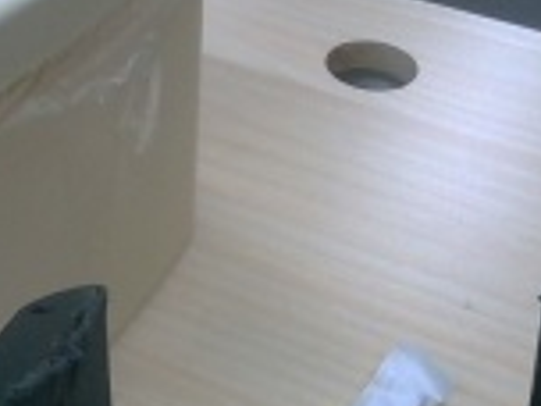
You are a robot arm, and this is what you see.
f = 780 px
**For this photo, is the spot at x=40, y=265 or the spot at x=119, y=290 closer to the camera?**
The spot at x=40, y=265.

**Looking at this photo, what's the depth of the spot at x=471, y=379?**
277mm.

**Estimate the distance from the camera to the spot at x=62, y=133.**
201mm.

